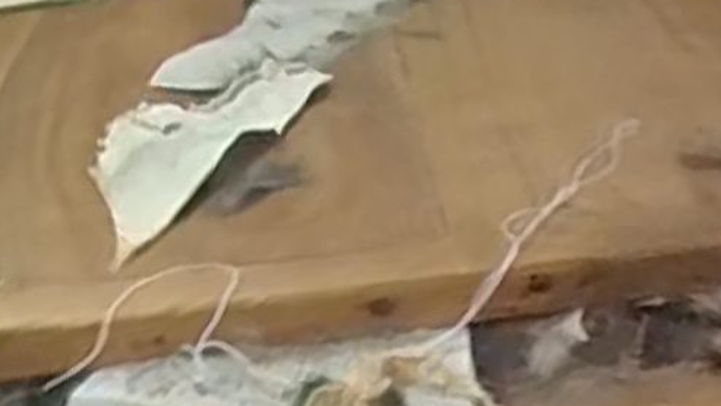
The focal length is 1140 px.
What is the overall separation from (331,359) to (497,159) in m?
0.130

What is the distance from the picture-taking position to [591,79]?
1.886 ft

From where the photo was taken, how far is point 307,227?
0.481 meters

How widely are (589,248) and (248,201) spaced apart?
151 millimetres

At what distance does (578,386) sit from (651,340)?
3.7 cm

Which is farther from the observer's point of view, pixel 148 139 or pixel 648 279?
pixel 148 139

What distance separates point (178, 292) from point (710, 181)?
22.8cm

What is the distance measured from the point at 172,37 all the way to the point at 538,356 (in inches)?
13.22

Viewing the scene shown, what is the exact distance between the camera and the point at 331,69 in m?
0.612

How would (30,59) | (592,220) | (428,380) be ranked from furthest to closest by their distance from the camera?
(30,59) > (592,220) > (428,380)

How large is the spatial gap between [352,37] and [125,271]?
0.230 metres

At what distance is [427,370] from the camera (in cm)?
42.0

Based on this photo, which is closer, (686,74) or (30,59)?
(686,74)

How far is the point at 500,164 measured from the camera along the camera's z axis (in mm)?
509

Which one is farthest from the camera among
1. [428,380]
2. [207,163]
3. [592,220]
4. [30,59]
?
[30,59]

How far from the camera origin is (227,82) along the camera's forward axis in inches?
23.28

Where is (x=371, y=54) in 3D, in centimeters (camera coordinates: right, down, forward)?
(0.6, -8.1, 62.6)

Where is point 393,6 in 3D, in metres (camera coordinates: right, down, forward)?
(0.020, -0.117, 0.676)

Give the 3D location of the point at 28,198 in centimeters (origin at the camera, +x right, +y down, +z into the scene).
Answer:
(-15.2, -0.2, 53.4)

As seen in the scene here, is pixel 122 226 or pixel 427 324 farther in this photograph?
pixel 122 226

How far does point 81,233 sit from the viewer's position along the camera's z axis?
0.499m

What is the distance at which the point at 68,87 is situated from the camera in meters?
0.628

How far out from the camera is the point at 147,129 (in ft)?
1.795
